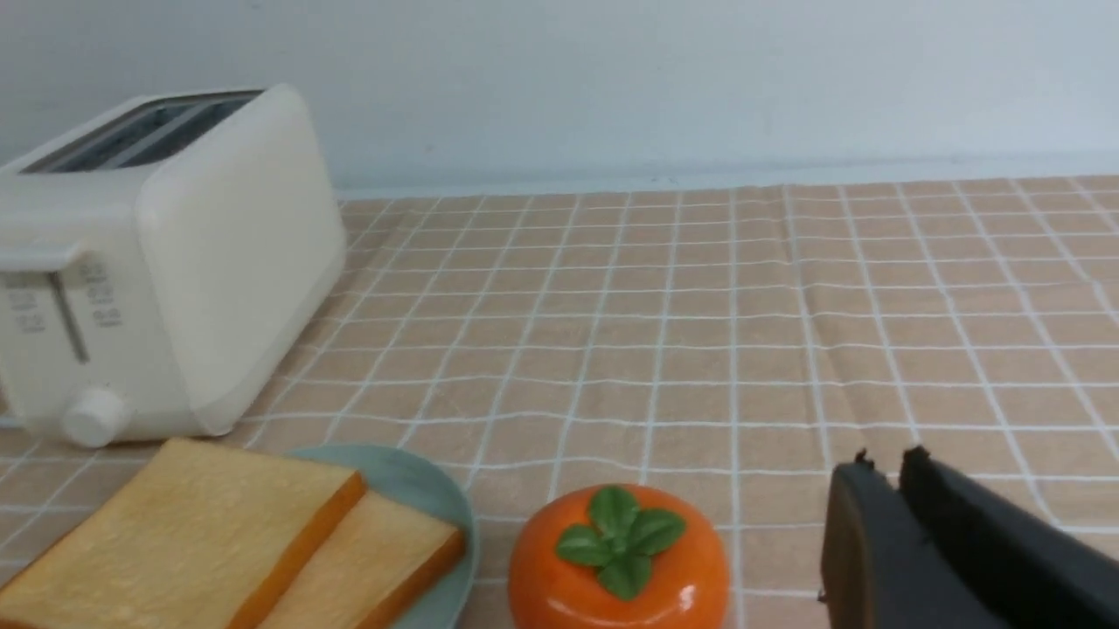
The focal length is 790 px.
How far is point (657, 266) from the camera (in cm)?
62.5
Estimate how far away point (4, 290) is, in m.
0.414
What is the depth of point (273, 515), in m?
0.375
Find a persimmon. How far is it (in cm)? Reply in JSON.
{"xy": [619, 566], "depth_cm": 30.3}
